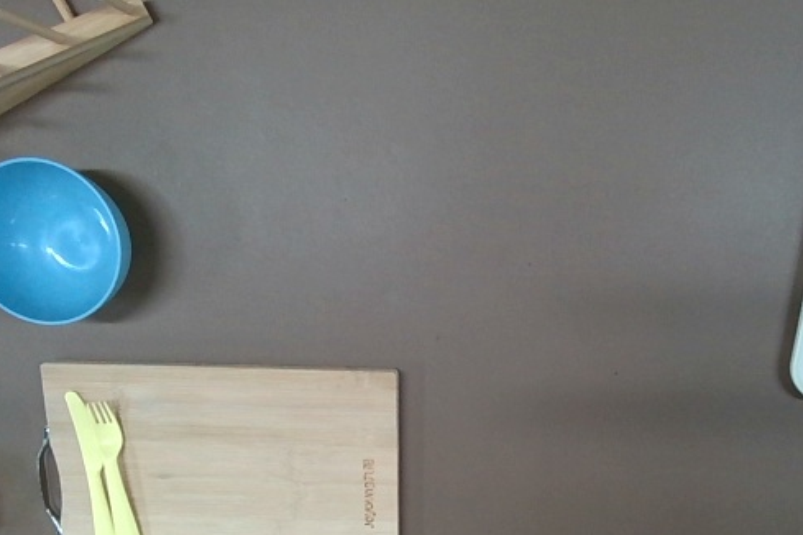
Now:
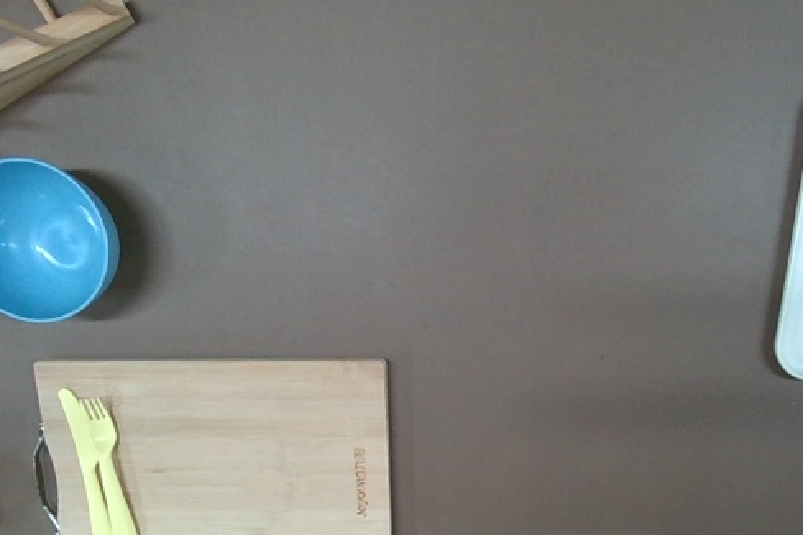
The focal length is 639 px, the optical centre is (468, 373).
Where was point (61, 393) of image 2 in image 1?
[67, 395]
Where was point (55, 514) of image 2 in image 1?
[57, 517]
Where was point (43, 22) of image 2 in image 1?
[61, 20]
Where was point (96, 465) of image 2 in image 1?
[101, 469]
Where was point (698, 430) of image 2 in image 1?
[710, 449]
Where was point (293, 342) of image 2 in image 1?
[304, 350]
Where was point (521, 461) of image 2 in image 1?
[531, 476]
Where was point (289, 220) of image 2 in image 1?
[304, 227]
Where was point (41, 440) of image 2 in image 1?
[46, 442]
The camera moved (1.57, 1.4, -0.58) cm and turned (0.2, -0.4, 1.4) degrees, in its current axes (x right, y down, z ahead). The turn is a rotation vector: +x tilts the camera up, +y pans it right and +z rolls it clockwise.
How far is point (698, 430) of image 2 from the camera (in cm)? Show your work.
In image 1: (710, 449)
Lens distortion: small
Corrected for the turn = (710, 449) rotated by (-0.2, 0.4, -1.4) degrees = (717, 445)
Shift in x = 717 − 698 = 19 px
Pixels from centre = 717 − 468 = 249 px
Depth = (focal length × move right − pixels from centre × move ahead) ÷ shift = (639 × 1.57 − 249 × (-0.58)) ÷ 19 = (1003.23 − (-144.42)) ÷ 19 = 1147.65 ÷ 19 = 60.4 cm
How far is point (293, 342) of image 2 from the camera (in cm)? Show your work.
In image 1: (304, 350)
Lens distortion: small
Corrected for the turn = (304, 350) rotated by (-0.2, 0.4, -1.4) degrees = (308, 356)
Shift in x = 308 − 293 = 15 px
Pixels from centre = 308 − 468 = -160 px
Depth = (focal length × move right − pixels from centre × move ahead) ÷ shift = (639 × 1.57 − (-160) × (-0.58)) ÷ 15 = (1003.23 − 92.8) ÷ 15 = 910.43 ÷ 15 = 60.7 cm
